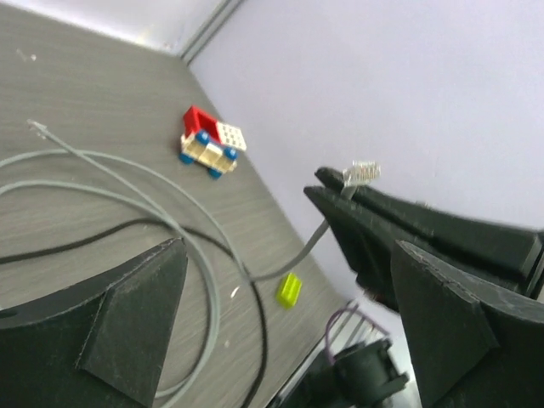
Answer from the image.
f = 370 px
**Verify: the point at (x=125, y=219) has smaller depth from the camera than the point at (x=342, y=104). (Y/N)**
Y.

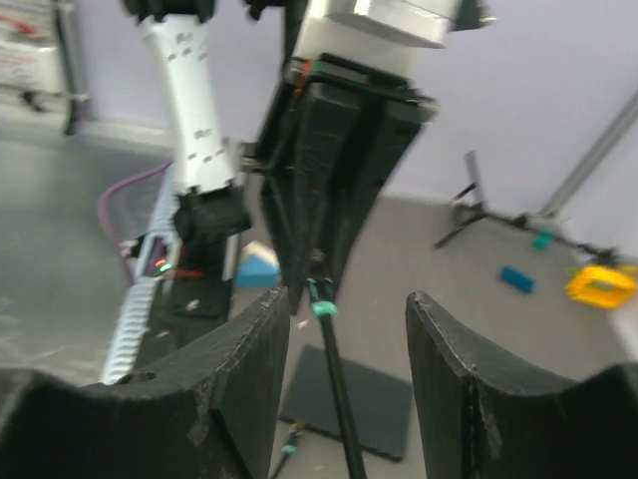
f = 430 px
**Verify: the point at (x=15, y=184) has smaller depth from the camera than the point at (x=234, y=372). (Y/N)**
N.

